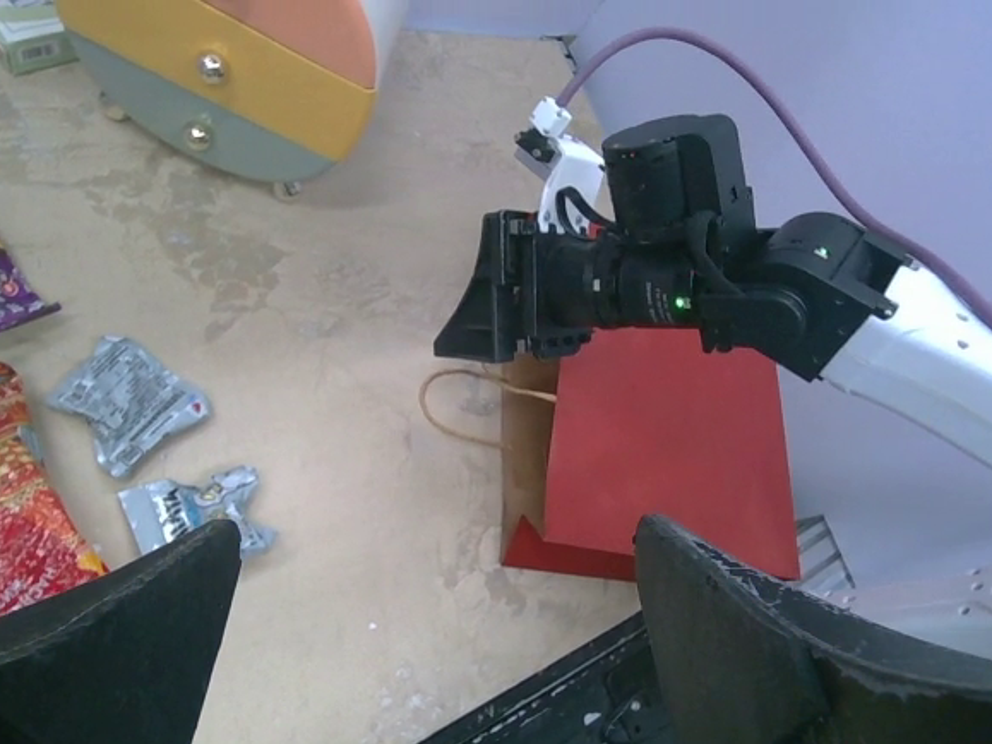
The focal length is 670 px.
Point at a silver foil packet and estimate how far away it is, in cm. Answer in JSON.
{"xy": [131, 398], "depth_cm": 49.7}
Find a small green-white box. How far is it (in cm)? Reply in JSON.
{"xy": [24, 30], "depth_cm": 52.4}
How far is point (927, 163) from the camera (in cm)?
63.6
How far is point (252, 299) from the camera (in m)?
0.580
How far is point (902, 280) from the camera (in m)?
0.337
